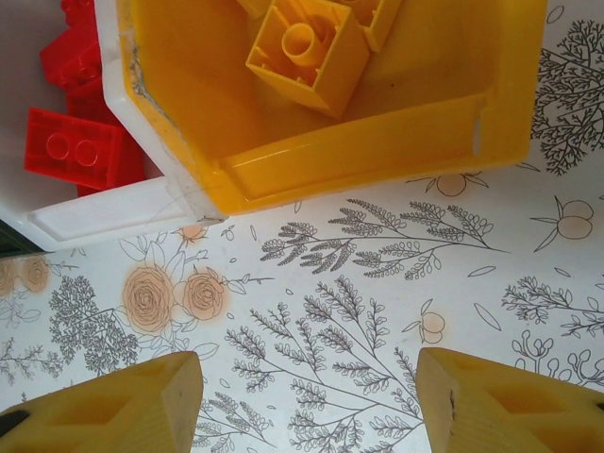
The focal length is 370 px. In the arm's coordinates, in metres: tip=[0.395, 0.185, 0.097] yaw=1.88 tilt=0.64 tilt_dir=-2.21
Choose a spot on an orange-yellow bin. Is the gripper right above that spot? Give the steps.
Orange-yellow bin: at (359, 156)
Going straight down, the gripper lands at: (378, 314)
Offset right in the picture ≈ 0.003 m
Offset up in the picture ≈ 0.063 m
Picture right, in the arm's axes = (cos(yaw), sin(yaw)) = (cos(1.88), sin(1.88)) = (-0.304, 0.953)
Picture up, in the arm's axes = (-sin(yaw), cos(yaw)) = (-0.953, -0.304)
Move = offset right · picture right + offset up · picture up = 0.003 · (-0.304, 0.953) + 0.063 · (-0.953, -0.304) = (-0.061, -0.016) m
Goal = tip + move = (0.395, 0.185) + (-0.061, -0.016) = (0.334, 0.169) m
Length of the move = √((-0.061)² + (-0.016)²) = 0.063 m
Lined up (within 0.02 m)? 0.063 ≥ 0.02, so no
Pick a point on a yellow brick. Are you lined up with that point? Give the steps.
Yellow brick: at (302, 52)
Going straight down, the gripper lands at: (378, 314)
Offset right in the picture ≈ -0.017 m
Offset up in the picture ≈ 0.105 m
Picture right, in the arm's axes = (cos(yaw), sin(yaw)) = (cos(1.88), sin(1.88)) = (-0.304, 0.953)
Picture up, in the arm's axes = (-sin(yaw), cos(yaw)) = (-0.953, -0.304)
Move = offset right · picture right + offset up · picture up = -0.017 · (-0.304, 0.953) + 0.105 · (-0.953, -0.304) = (-0.095, -0.048) m
Goal = tip + move = (0.395, 0.185) + (-0.095, -0.048) = (0.300, 0.137) m
Length of the move = √((-0.095)² + (-0.048)²) = 0.106 m
Lined up (within 0.02 m)? 0.106 ≥ 0.02, so no
